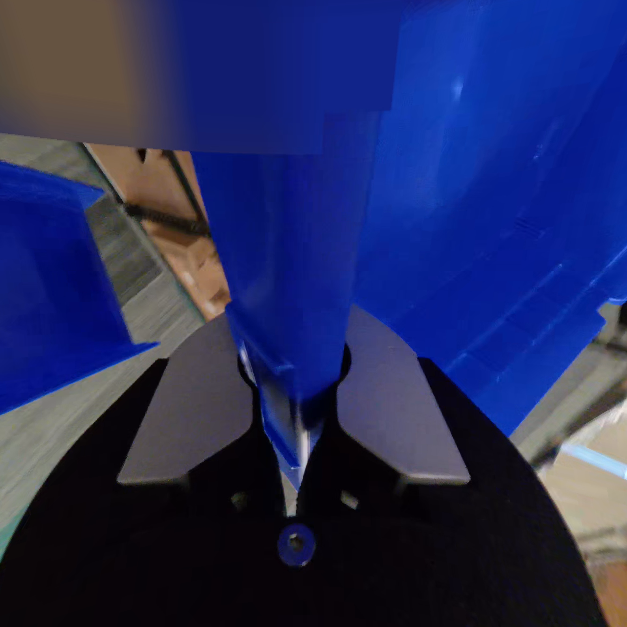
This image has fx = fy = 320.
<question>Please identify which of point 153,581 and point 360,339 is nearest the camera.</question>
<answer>Point 153,581.</answer>
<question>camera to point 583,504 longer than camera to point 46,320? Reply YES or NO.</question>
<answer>YES.</answer>
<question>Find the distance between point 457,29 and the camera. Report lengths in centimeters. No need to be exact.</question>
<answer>~12 centimeters.</answer>
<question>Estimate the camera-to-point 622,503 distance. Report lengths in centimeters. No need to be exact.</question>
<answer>~221 centimeters.</answer>
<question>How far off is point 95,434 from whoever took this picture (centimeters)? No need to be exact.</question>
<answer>~7 centimeters.</answer>
